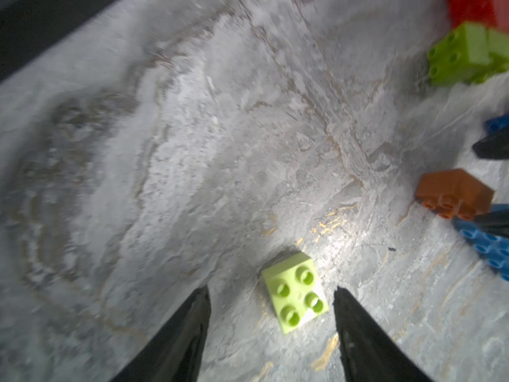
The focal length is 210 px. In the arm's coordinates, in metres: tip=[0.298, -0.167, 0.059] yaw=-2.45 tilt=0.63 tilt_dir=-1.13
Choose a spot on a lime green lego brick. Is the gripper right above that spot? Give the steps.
Lime green lego brick: pixel (294, 292)
Going straight down, the gripper lands at: (261, 276)
Error right in the image ≈ 0.018 m
Error up in the image ≈ -0.007 m
Image right, in the arm's axes = (cos(yaw), sin(yaw)) = (cos(-2.45), sin(-2.45)) = (-0.770, -0.638)
Image up, in the arm's axes = (-sin(yaw), cos(yaw)) = (0.638, -0.770)
Move = error right × image right + error up × image up = 0.018 × (-0.770, -0.638) + (-0.007) × (0.638, -0.770) = (-0.018, -0.006) m
New position = tip + move = (0.298, -0.167) + (-0.018, -0.006) = (0.280, -0.173) m
Distance to move = √((-0.018)² + (-0.006)²) = 0.019 m
Lined up (within 0.02 m)? 0.019 < 0.02, so yes
